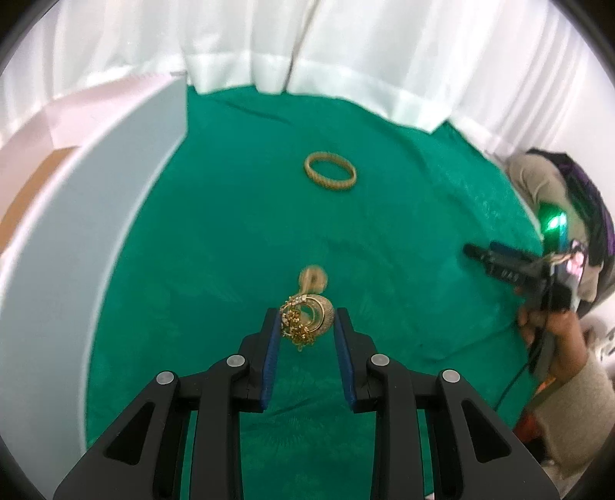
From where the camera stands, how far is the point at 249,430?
0.099m

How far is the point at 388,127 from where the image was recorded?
14.78 inches

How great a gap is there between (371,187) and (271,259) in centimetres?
15.9

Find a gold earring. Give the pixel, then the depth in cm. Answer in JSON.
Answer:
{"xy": [312, 312], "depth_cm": 12.2}

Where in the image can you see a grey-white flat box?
(77,239)

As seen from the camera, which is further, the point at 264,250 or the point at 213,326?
the point at 264,250

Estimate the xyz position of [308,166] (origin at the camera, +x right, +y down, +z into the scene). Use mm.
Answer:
(4, -98, 253)

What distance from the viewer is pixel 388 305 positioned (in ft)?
0.555

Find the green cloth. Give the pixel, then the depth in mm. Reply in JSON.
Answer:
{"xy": [230, 250], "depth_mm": 171}

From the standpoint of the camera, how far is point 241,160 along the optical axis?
24.5 cm

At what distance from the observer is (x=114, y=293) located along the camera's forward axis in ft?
0.409

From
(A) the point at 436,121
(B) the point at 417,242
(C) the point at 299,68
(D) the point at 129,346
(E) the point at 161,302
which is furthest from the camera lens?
(A) the point at 436,121

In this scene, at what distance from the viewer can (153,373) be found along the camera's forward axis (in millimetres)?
104

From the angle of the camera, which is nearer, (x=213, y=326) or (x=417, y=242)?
(x=213, y=326)

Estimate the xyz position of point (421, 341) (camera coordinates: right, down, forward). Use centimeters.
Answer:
(8.7, 6.5, 15.4)

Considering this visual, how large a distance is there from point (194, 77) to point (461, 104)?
751 mm

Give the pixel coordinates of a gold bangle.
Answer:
[330,175]

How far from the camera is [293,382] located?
0.405 feet

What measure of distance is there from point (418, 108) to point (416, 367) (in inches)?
22.15

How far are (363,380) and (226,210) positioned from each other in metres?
0.171

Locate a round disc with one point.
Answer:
[314,278]

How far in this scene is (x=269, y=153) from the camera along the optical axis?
0.870 ft
